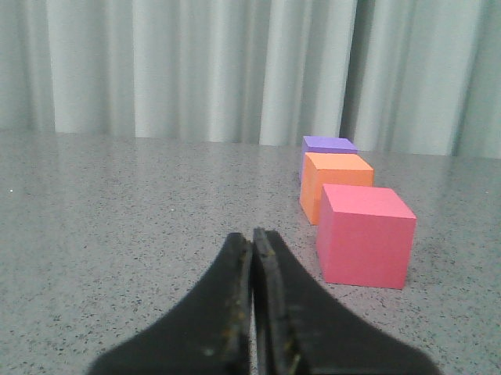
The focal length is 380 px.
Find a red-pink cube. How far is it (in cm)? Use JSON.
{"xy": [365, 224], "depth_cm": 28.1}
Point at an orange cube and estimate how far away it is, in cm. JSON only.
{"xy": [324, 168], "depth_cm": 37.7}
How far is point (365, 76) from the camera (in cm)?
69.0
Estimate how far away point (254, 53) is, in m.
0.689
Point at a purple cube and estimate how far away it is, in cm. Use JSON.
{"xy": [322, 144], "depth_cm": 48.2}
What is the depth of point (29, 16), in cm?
66.4
